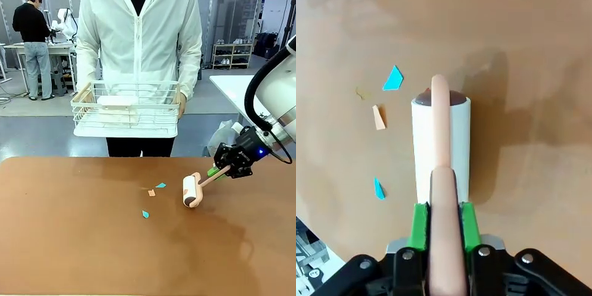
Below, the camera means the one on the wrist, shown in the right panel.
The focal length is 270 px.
Query: Depth reading at the scraps at (379, 118)?
Result: Approx. 33.6 cm.
Query: How far is the roller at (440, 147) from me, looking through this camera?
Result: Approx. 18.5 cm.
Query: Is pixel (471, 26) less than 10 cm away from where the picture was taken? (yes/no)
Result: No.
Query: Hey, which is nearer the camera, pixel (509, 10) or pixel (404, 17)?
Result: Pixel (509, 10).
